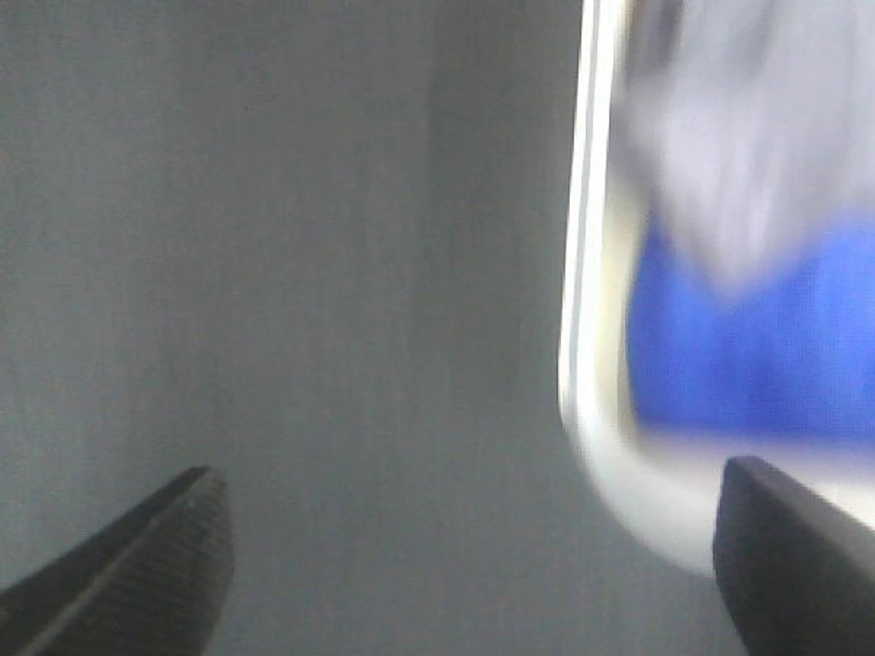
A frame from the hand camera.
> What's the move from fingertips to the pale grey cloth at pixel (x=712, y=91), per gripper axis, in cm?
13.3 centimetres right / 5.0 centimetres up / 29.7 centimetres forward
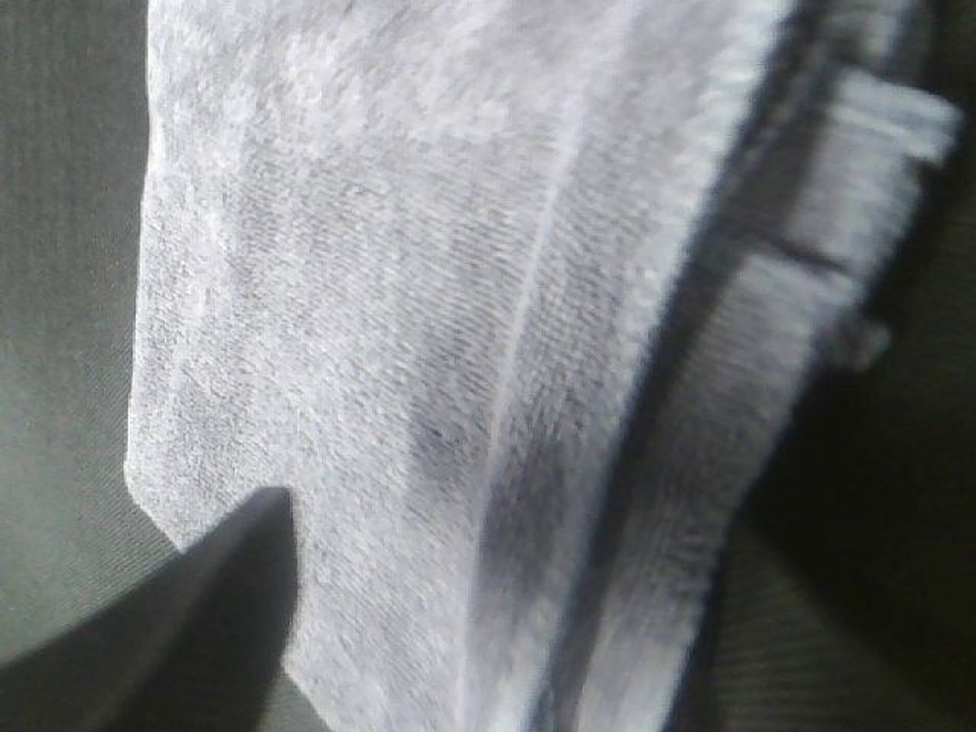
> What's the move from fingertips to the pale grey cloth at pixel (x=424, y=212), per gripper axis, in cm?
1.0 centimetres left / 4.6 centimetres up / 2.8 centimetres forward
